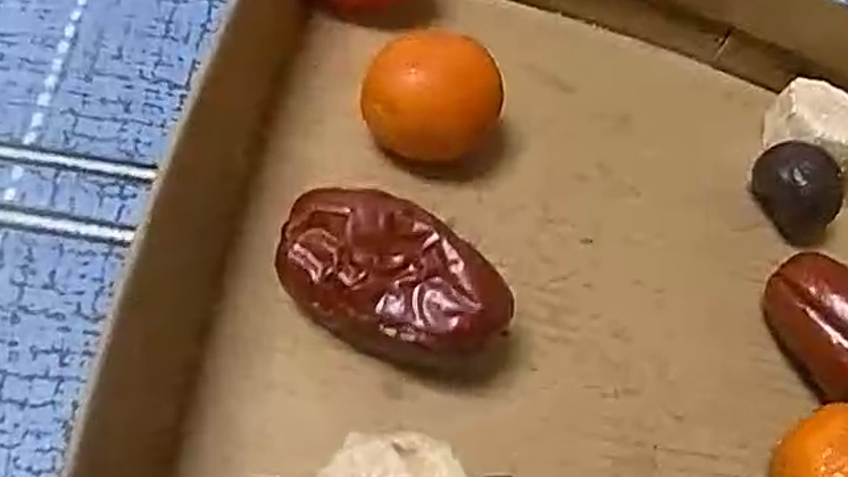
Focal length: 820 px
Is the dark wrinkled date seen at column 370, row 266 sitting left or right of the dark fruit seen at column 796, row 183 in the photo?
A) left B) right
A)
Does the dark wrinkled date measure under 0.05m across?
A) No B) Yes
B)
Toward the dark fruit seen at column 796, row 183 in the image: is the dark wrinkled date moved up or down?
A) up B) down
A)
